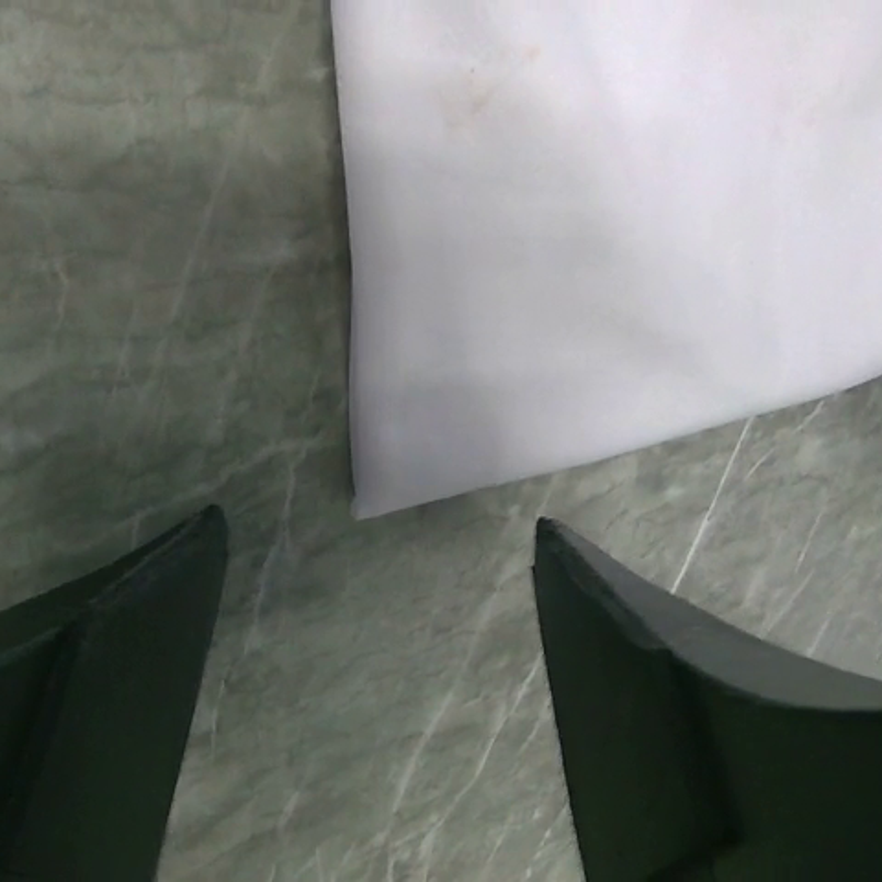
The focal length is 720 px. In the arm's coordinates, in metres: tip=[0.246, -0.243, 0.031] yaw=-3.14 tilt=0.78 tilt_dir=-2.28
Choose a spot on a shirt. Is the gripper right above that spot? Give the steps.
Shirt: pixel (647, 241)
Spot straight below the gripper: (330, 497)
Gap right in the picture ≈ 0.086 m
Gap up in the picture ≈ 0.056 m
Picture right, in the arm's axes = (cos(yaw), sin(yaw)) = (cos(-3.14), sin(-3.14)) = (-1.000, -0.002)
Picture up, in the arm's axes = (-sin(yaw), cos(yaw)) = (0.002, -1.000)
Move = gap right · picture right + gap up · picture up = 0.086 · (-1.000, -0.002) + 0.056 · (0.002, -1.000) = (-0.086, -0.056) m
Target = tip + move = (0.246, -0.243) + (-0.086, -0.056) = (0.160, -0.299) m
Length of the move = √((-0.086)² + (-0.056)²) = 0.103 m
Lined up (within 0.02 m)? 0.103 ≥ 0.02, so no
